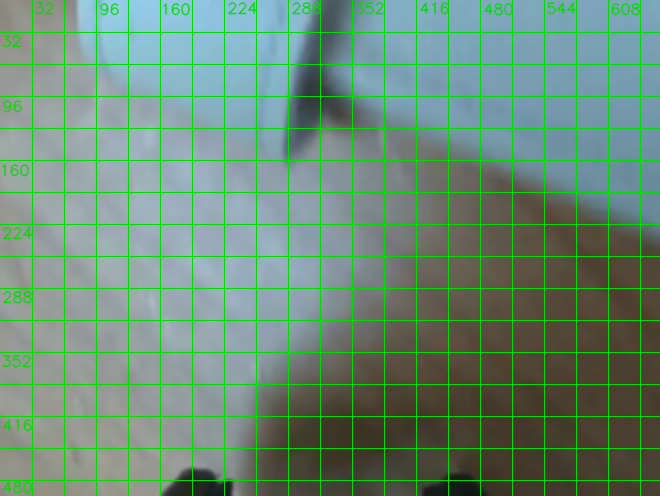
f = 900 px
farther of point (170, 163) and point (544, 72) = point (170, 163)
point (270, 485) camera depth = 105 mm
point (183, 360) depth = 104 mm
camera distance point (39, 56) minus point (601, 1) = 32 mm
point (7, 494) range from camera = 117 mm
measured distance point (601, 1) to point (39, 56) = 62 mm
